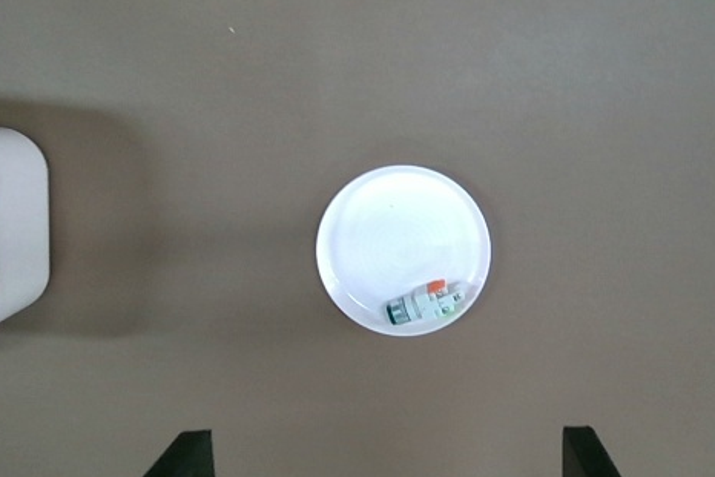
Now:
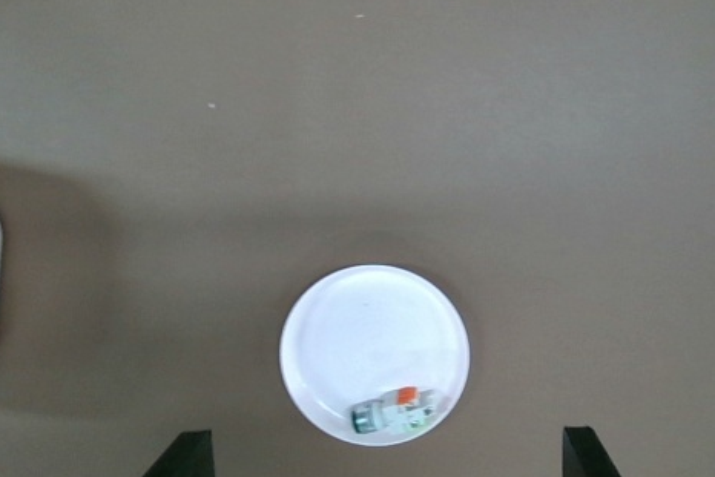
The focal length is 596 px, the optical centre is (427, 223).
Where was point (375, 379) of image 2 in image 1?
[405, 275]
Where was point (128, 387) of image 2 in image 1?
[177, 301]
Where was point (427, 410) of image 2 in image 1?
[456, 296]
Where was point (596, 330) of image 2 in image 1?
[606, 213]
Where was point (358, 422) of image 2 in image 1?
[393, 314]
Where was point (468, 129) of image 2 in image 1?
[475, 32]
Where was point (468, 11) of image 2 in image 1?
out of view
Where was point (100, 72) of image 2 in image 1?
[125, 6]
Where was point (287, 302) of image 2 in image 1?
[319, 209]
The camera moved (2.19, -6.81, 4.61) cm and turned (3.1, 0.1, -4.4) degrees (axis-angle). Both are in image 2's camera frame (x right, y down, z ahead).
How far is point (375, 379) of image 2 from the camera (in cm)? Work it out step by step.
In image 1: (405, 275)
Lens distortion: small
With the camera's turn undone = (405, 275) rotated by (-3.1, -0.1, 4.4) degrees = (399, 306)
Shift in y = 306 - 379 = -73 px
Pixels from centre = 306 - 223 = 83 px
Depth = (focal length · move down - pixels from centre · move ahead) / shift = (596 · (-6.81) - 83 · 4.61) / (-73) = (-4058.76 - 382.63) / (-73) = -4441.39 / (-73) = 60.8 cm
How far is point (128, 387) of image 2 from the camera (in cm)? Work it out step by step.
In image 1: (177, 301)
Lens distortion: small
With the camera's turn undone = (177, 301) rotated by (-3.1, -0.1, 4.4) degrees = (167, 314)
Shift in y = 314 - 387 = -73 px
Pixels from centre = 314 - 223 = 91 px
Depth = (focal length · move down - pixels from centre · move ahead) / shift = (596 · (-6.81) - 91 · 4.61) / (-73) = (-4058.76 - 419.51) / (-73) = -4478.27 / (-73) = 61.3 cm
